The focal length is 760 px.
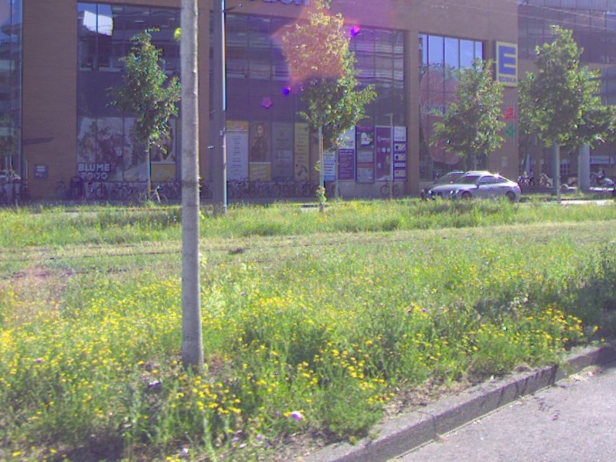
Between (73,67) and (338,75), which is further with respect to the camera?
(73,67)

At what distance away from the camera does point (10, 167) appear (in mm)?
35337

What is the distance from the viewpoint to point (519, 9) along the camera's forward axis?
60.9 metres

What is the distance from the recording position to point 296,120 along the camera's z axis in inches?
1827

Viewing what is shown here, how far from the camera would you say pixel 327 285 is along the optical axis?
778 cm

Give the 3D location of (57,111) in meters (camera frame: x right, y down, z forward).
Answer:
(-13.50, -6.09, 39.27)

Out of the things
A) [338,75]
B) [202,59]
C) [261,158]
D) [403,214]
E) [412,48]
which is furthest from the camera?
[412,48]

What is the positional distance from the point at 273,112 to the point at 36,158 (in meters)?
14.3

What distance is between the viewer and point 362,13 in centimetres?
4820

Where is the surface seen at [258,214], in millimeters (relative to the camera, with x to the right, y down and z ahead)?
(-1224, -385, 18327)

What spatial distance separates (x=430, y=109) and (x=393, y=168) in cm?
508

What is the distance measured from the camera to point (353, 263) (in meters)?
10.2

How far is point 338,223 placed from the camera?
19.6 m

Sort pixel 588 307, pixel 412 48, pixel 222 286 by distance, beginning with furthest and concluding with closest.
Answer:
pixel 412 48
pixel 222 286
pixel 588 307

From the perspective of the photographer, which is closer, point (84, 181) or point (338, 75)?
point (338, 75)

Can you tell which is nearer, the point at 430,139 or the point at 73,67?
the point at 73,67

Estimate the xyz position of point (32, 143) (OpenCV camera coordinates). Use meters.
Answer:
(-14.72, -4.43, 38.90)

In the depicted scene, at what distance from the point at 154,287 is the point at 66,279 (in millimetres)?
2401

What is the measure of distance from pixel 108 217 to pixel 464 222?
9.12 metres

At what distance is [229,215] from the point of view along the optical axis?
18769 mm

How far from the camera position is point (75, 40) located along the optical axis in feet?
130

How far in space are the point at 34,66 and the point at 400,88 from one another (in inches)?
940

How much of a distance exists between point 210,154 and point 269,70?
6.29m
